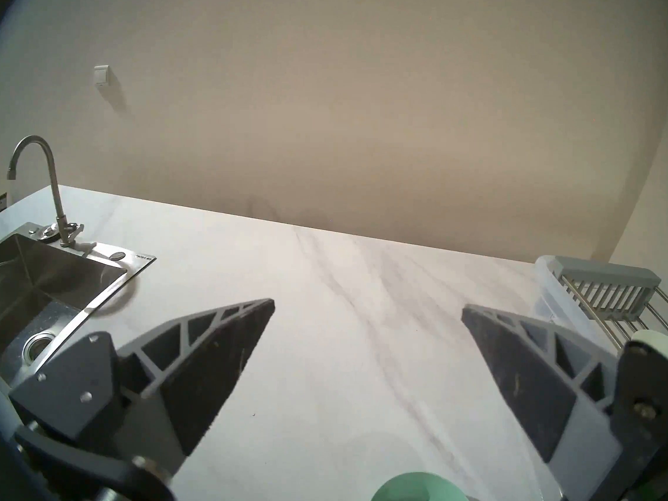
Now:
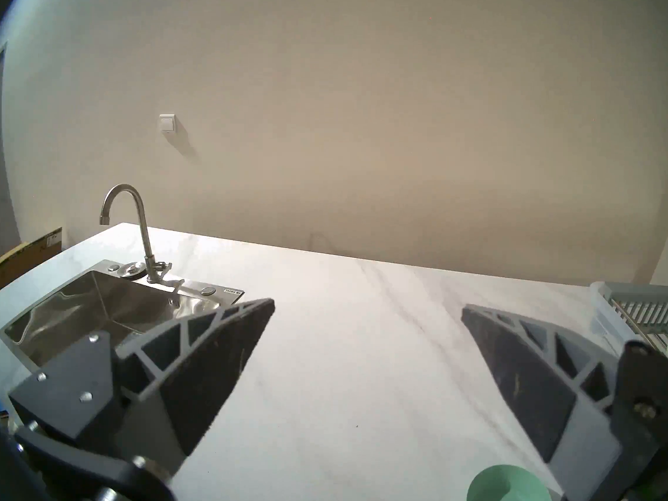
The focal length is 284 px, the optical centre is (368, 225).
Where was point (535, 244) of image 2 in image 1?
[489, 218]
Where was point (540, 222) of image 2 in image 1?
[495, 194]
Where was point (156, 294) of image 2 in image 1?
[68, 259]
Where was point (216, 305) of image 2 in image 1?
[126, 273]
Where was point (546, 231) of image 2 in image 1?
[501, 205]
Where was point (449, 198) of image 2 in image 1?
[401, 165]
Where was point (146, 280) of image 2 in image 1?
[60, 243]
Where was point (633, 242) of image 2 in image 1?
[592, 222]
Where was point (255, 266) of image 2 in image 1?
[176, 230]
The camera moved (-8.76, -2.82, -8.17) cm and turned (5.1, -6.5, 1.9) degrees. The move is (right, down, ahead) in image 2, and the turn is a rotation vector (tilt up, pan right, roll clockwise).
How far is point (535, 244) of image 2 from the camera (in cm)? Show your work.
Same point in image 1: (489, 218)
Lens distortion: small
With the camera's turn undone = (489, 218) rotated by (-5.1, 6.5, -1.9) degrees = (529, 239)
Parallax in x = 529 - 535 = -6 px, too small to triangulate
Depth: about 113.0 cm
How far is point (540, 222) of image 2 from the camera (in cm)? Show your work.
Same point in image 1: (495, 194)
Lens distortion: too large to triangulate
Depth: about 109.7 cm
